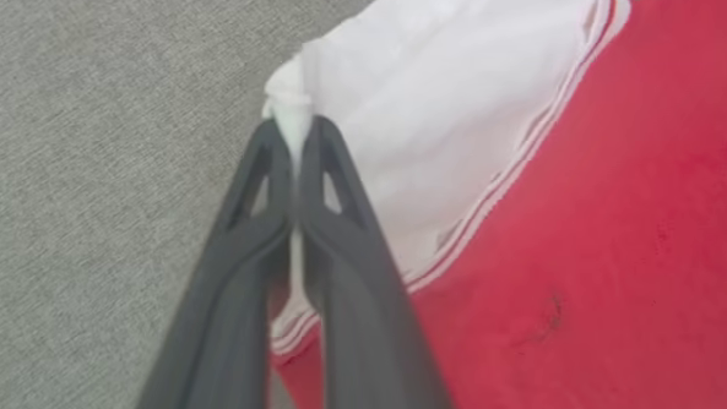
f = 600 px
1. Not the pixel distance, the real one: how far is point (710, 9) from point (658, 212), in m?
0.096
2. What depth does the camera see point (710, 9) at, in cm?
25.8
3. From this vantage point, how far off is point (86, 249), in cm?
22.6
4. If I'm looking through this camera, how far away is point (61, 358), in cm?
21.9
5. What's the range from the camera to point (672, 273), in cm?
23.9
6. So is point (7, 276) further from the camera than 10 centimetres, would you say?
yes
